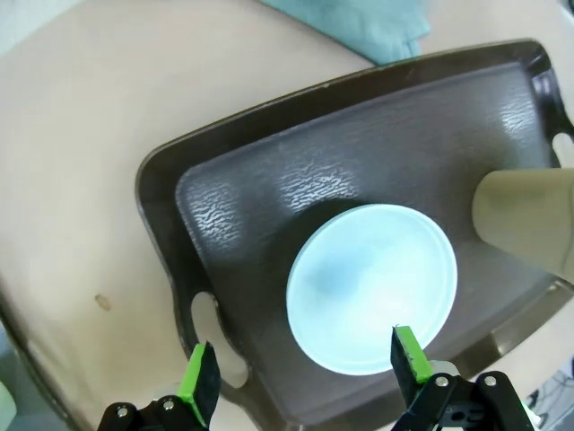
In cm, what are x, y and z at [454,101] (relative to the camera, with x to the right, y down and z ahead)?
(15.6, -10.9, 25.2)

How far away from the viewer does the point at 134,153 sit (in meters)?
0.205

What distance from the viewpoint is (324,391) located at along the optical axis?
0.267 meters

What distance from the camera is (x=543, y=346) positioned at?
14.71 inches

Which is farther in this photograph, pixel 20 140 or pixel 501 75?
pixel 501 75

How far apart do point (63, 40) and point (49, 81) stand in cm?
3.3

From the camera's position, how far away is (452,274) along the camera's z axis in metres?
0.207

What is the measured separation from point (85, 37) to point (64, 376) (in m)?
0.275

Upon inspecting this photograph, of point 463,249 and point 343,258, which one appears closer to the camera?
point 343,258

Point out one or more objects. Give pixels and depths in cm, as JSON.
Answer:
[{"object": "tan tumbler", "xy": [525, 220], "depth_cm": 19.1}, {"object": "teal mat", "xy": [368, 27], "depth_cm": 21.4}, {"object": "light blue bowl", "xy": [372, 287], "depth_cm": 20.9}]

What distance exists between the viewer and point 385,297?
211mm

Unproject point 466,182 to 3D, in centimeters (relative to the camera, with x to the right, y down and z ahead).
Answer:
(17.1, -3.7, 26.5)

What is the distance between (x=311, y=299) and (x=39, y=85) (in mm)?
248

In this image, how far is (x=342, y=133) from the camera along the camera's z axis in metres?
0.232

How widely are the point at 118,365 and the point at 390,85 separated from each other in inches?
12.29

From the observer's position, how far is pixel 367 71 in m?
0.213

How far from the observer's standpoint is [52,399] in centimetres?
21.2
